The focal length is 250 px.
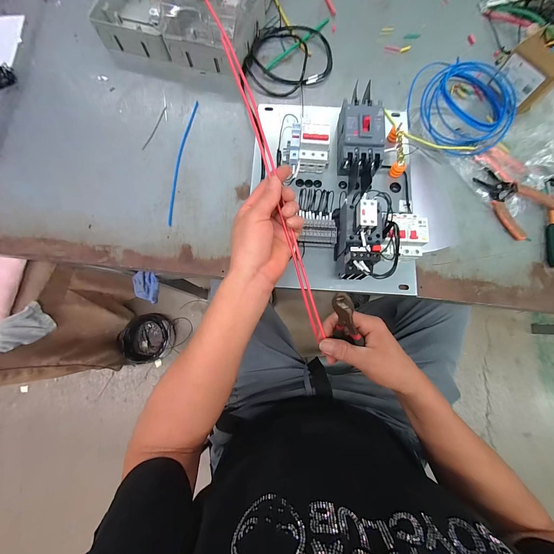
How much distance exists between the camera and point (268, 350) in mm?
555

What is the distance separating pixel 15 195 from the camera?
535 millimetres

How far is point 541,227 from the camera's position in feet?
1.627

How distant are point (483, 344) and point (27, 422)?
1.936 meters

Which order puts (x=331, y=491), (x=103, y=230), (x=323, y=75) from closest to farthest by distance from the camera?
(x=331, y=491) → (x=103, y=230) → (x=323, y=75)

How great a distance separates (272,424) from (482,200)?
1.933ft

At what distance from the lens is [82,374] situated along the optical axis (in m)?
1.041

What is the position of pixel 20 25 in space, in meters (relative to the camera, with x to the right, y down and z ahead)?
(-0.640, -0.626, 0.633)

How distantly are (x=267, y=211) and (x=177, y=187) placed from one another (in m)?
0.320

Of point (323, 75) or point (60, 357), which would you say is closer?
point (323, 75)

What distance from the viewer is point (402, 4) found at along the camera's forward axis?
622 mm

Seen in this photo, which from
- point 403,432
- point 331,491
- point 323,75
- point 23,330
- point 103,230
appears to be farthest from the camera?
point 23,330

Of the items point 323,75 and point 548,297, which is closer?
point 548,297

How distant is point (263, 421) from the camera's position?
44.2cm

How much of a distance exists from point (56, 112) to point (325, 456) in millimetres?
908

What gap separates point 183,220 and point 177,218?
12mm

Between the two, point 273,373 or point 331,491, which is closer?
point 331,491

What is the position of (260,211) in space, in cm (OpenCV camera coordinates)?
(-1.9, -7.8, 30.1)

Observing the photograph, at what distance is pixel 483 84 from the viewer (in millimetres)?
558

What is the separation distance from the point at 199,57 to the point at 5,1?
563mm

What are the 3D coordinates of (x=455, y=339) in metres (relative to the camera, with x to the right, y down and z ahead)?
(0.377, 0.131, 0.537)

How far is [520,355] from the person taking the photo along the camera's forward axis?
1053mm

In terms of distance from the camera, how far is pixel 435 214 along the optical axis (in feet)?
1.648
